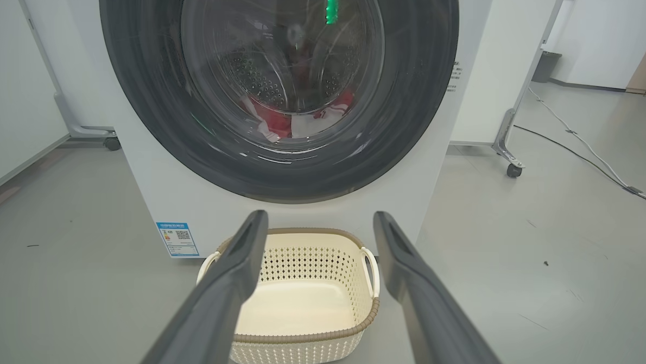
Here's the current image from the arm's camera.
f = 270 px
[request] distance from camera to the spot at x=507, y=188? No need to be exact. Write numbers in words.
[reply] ninety-eight centimetres
[request] Estimate the distance between the camera and the spot at x=546, y=314. No need to be exact. Write numbers in words.
[reply] fifty-four centimetres
[request] Along the viewing direction, how far away is the spot at x=464, y=113? No need to be exact. Write numbers in words.
[reply] one hundred six centimetres
[request] The spot at x=464, y=113 from the spot at x=346, y=214, distance? No need to be exact. Write numbers in words.
[reply] eighty-one centimetres
[request] How far does the spot at x=73, y=283 lie from the point of view of this shot? No need to be exact. Write numbers in words.
[reply] fifty-six centimetres
[request] The spot at x=99, y=228 from the spot at x=73, y=283, distance? No need to be exact. Write numbers in words.
[reply] nineteen centimetres
[request] Quick one: depth of the spot at x=436, y=263? No need to be exact. Write numbers in words.
[reply] sixty-five centimetres
